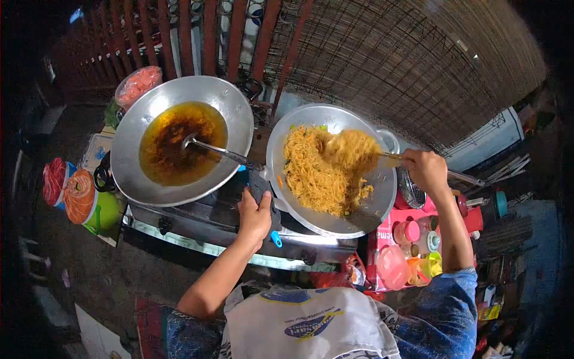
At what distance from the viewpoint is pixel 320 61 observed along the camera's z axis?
3.226ft

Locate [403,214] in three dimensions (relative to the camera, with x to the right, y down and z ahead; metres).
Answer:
(0.538, 0.138, 0.780)

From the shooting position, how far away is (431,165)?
0.27 meters

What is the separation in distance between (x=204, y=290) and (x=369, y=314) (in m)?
0.26

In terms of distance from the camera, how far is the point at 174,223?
45.1 cm

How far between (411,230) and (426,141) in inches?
47.04

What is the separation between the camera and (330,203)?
1.483ft

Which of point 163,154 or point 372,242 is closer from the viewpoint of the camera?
point 163,154

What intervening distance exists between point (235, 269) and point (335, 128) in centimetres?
47.2

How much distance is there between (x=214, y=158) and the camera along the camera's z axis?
416mm

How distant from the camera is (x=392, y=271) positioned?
0.59 meters

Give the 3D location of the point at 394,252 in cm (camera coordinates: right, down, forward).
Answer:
(39.8, 26.3, 61.7)

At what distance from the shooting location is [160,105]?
1.314ft

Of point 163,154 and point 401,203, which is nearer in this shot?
point 163,154

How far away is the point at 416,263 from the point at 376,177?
0.45 metres

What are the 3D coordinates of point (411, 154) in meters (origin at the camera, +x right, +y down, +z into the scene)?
(0.233, -0.063, 0.309)

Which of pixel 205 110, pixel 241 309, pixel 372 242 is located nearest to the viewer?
pixel 241 309

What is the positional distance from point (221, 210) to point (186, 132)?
0.24m

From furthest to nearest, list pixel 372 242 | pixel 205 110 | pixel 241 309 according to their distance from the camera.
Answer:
pixel 372 242
pixel 205 110
pixel 241 309

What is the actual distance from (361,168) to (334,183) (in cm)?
7.9

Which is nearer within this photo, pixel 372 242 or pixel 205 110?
pixel 205 110

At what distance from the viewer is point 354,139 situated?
401mm

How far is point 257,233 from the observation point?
0.29m
